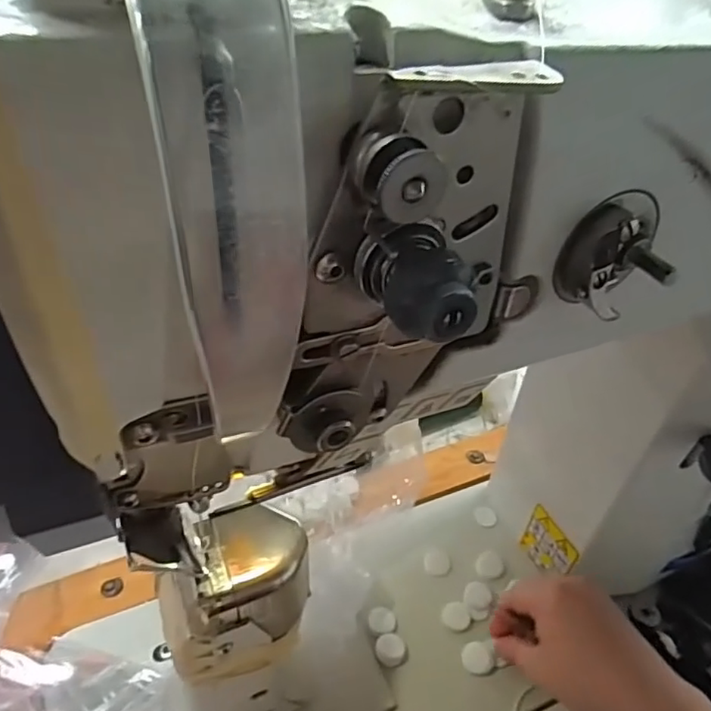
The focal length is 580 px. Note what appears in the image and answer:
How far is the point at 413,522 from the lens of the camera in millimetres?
506

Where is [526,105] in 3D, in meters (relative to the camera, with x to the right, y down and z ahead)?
(0.042, -0.062, 0.144)

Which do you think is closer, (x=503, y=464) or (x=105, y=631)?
(x=105, y=631)

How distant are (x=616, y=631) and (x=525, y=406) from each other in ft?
0.521

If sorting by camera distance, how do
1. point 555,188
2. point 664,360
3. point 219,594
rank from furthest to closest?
point 664,360 → point 219,594 → point 555,188

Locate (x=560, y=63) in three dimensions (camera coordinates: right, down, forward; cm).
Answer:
(5.1, -7.2, 14.4)

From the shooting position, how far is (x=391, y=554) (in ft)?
1.580

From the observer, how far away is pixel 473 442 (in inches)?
23.44

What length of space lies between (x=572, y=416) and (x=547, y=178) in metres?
0.269

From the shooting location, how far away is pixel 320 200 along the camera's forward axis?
140 millimetres

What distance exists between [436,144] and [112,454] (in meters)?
0.119

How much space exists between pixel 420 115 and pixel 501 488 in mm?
424

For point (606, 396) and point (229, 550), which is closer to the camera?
point (229, 550)

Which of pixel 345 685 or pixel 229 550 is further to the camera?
pixel 345 685

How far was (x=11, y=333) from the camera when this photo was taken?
12.7 centimetres

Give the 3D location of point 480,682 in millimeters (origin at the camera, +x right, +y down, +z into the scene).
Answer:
(88, 231, 412)

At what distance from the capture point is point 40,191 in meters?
0.114

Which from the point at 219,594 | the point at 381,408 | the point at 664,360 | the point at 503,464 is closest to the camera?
the point at 381,408

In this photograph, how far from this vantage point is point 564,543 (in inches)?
17.51

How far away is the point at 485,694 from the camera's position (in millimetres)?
407

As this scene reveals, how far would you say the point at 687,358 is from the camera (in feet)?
1.016

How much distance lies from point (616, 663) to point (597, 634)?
0.057 feet

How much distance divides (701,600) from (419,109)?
0.524 metres
